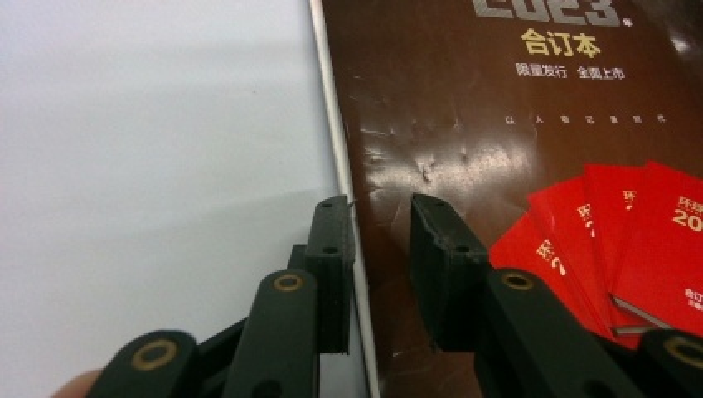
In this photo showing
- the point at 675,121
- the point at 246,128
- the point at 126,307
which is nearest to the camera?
the point at 126,307

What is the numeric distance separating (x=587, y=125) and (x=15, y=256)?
0.196 meters

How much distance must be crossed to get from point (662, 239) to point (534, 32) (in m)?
0.095

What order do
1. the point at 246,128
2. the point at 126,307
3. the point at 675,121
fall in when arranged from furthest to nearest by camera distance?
the point at 675,121, the point at 246,128, the point at 126,307

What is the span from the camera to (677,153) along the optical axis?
14.6 cm

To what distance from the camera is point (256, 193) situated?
12.2 centimetres

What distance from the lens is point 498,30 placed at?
14.7cm

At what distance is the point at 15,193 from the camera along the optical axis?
10.4 centimetres

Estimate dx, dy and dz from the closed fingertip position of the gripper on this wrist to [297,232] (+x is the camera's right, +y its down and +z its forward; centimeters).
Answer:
(-2.7, 0.4, 0.6)

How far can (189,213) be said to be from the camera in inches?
4.48

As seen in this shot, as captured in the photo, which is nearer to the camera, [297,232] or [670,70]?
[297,232]

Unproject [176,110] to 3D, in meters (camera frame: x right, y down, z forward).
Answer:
(-0.060, -0.030, 0.122)

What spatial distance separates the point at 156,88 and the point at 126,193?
3.8 cm

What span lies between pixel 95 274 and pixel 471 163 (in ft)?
0.390

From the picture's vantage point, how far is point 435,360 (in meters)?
0.095

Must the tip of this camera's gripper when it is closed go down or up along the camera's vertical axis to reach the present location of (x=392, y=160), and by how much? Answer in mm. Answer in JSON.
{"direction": "up", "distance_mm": 19}

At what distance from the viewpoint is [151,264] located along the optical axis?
10.7 centimetres

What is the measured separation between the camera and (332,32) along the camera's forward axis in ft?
0.459

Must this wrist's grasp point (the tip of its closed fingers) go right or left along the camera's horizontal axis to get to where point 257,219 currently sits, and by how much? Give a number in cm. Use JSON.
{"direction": "left", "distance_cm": 4.0}

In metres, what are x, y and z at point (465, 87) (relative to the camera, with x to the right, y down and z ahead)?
(0.041, -0.041, 0.130)

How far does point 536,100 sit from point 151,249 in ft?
0.474

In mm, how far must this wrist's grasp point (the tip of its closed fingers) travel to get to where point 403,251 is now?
16

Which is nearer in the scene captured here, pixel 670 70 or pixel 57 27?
pixel 57 27

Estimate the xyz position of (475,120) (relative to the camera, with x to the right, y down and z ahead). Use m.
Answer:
(0.043, -0.028, 0.125)

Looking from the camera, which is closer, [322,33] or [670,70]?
[322,33]

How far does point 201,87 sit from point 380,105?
64mm

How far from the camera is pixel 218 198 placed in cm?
11.8
